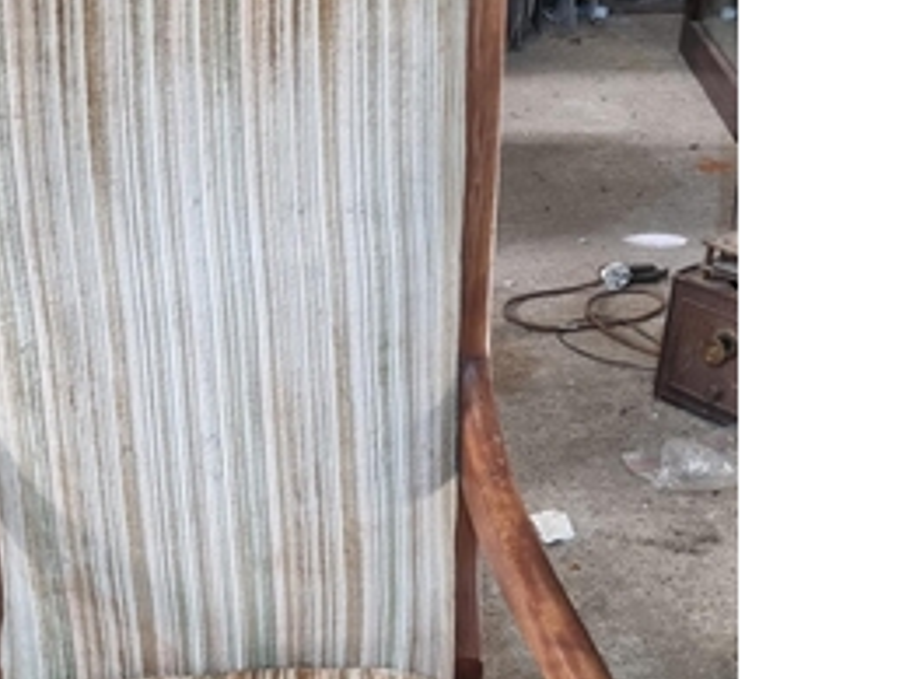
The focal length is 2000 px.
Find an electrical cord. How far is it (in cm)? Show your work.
Position in the image: (599, 313)
Edges: (508, 320), (666, 306)
Size in the image = sqrt((666 - 508)^2 + (320 - 306)^2) = 159 px
Real size ≈ 24.4 cm
Depth = focal length * real size / size in the image = 2000 * 24.4 / 159 = 306.9 cm
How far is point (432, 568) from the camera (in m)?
1.52
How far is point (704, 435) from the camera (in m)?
2.59
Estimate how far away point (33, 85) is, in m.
1.42
